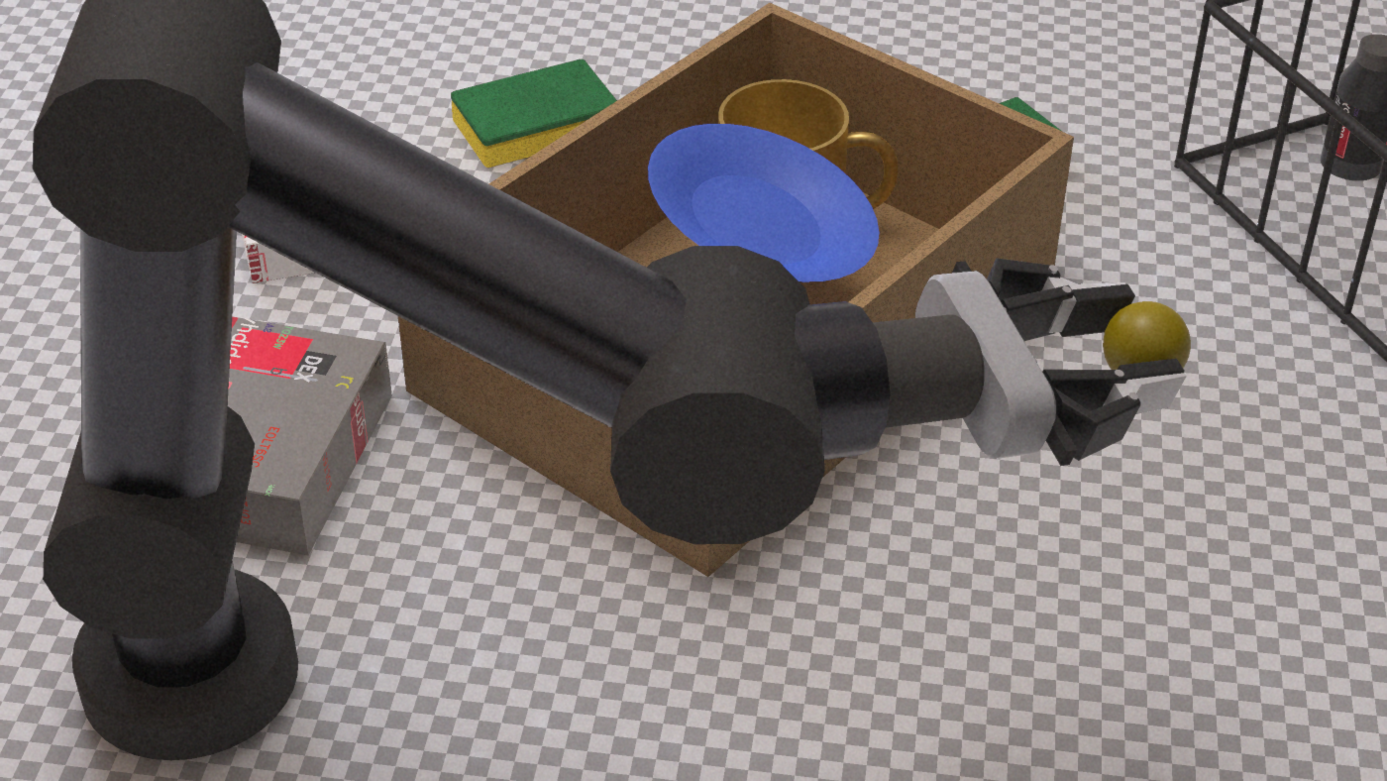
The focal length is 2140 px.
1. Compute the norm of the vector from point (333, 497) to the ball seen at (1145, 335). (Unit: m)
0.54
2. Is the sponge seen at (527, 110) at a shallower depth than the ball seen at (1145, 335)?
nope
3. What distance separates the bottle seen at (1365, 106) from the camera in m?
1.55
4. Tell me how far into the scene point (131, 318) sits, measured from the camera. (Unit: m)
1.00
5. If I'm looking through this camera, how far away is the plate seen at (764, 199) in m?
1.42
